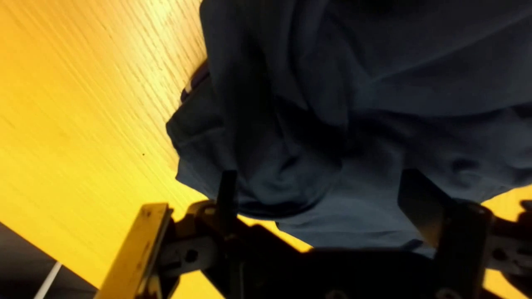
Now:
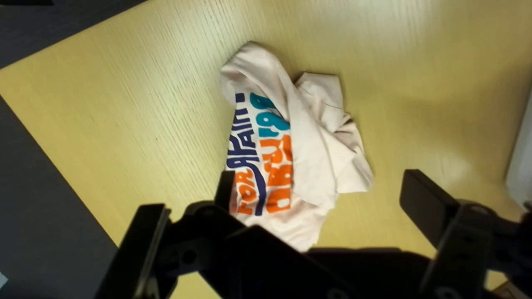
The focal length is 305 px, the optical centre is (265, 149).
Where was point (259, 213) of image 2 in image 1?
hidden
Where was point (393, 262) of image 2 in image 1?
on the gripper
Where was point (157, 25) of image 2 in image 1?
out of view
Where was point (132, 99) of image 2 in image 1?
[81, 84]
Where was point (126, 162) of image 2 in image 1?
[91, 191]
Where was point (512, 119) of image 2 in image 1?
out of view
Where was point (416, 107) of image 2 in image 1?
out of view
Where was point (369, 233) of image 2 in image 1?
hidden
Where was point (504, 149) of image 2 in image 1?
out of view
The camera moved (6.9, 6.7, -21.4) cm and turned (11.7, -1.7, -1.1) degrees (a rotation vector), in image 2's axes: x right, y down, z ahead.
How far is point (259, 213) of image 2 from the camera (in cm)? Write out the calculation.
Match in image 1: hidden, so can't triangulate
Depth by eye ≈ 44.5 cm
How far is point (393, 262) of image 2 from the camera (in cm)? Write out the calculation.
Match in image 1: it moves with the camera, so can't triangulate
Depth by eye ≈ 9.1 cm
